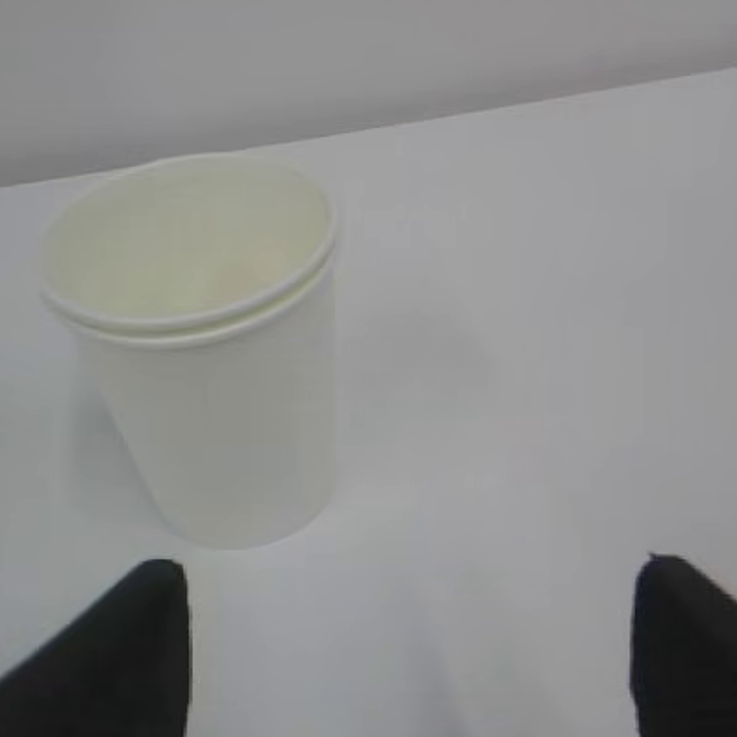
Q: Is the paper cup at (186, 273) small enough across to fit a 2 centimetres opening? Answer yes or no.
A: no
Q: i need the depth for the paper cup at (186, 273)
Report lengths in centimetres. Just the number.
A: 24.6
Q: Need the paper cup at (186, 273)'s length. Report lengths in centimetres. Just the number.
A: 10.1
